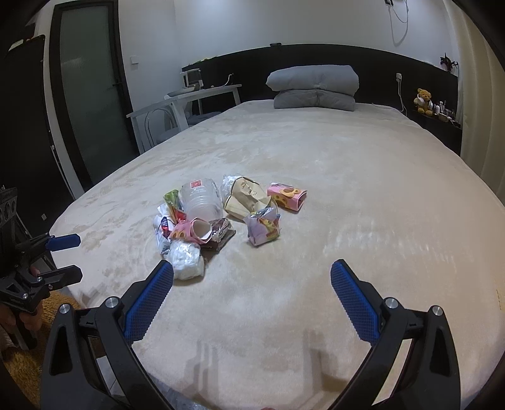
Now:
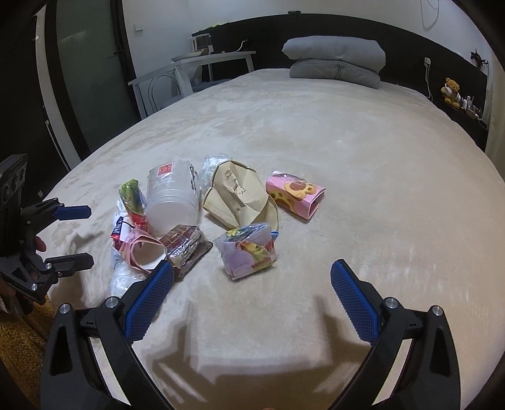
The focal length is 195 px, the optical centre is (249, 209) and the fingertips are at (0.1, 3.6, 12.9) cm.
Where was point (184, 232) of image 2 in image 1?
[217, 222]
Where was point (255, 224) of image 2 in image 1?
[267, 208]
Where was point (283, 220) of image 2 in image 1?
[281, 213]
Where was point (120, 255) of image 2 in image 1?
[169, 241]
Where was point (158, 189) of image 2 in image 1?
[194, 196]
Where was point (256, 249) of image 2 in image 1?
[268, 223]
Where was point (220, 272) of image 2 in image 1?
[244, 244]
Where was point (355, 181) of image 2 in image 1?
[328, 185]
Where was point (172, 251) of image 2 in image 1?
[212, 233]
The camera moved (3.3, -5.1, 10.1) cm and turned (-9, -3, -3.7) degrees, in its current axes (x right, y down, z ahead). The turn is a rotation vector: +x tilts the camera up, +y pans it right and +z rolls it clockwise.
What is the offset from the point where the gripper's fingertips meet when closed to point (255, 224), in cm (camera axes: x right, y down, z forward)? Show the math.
Same point in image 1: (267, 208)
Lens distortion: small
Corrected for the turn = (267, 208) rotated by (9, 3, 3.7) degrees = (279, 179)
Disparity in y = 179 − 224 = -45 px
Pixels from centre = 179 − 209 = -30 px
Depth = (focal length × move down − pixels from centre × move ahead) ÷ disparity = (195 × (-5.1) − (-30) × 10.1) ÷ (-45) = (-994.5 − (-303)) ÷ (-45) = -691.5 ÷ (-45) = 15.4 cm
Right of the camera = (x − centre x) × depth ÷ focal length = (255 − 249) × 15.4 ÷ 195 = 0.5 cm
Down from the camera = (y − centre y) × depth ÷ focal length = (224 − 209) × 15.4 ÷ 195 = 1.2 cm
From the fingertips = (right, down, depth) − fingertips = (0.5, 1.2, 15.4) − (0.1, 3.6, 12.9) = (0.4, -2.4, 2.5) cm
If I closed now, would that point be between the fingertips? no
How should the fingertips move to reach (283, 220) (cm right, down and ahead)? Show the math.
Same point in image 1: (281, 213)
Lens distortion: small
Corrected for the turn = (281, 213) rotated by (9, 3, 3.7) degrees = (293, 185)
Disparity in y = 185 − 220 = -35 px
Pixels from centre = 185 − 209 = -24 px
Depth = (focal length × move down − pixels from centre × move ahead) ÷ disparity = (195 × (-5.1) − (-24) × 10.1) ÷ (-35) = (-994.5 − (-242.4)) ÷ (-35) = -752.1 ÷ (-35) = 21.5 cm
Right of the camera = (x − centre x) × depth ÷ focal length = (283 − 249) × 21.5 ÷ 195 = 3.7 cm
Down from the camera = (y − centre y) × depth ÷ focal length = (220 − 209) × 21.5 ÷ 195 = 1.2 cm
From the fingertips = (right, down, depth) − fingertips = (3.7, 1.2, 21.5) − (0.1, 3.6, 12.9) = (3.6, -2.4, 8.6) cm
If I closed now, would that point be between the fingertips? no
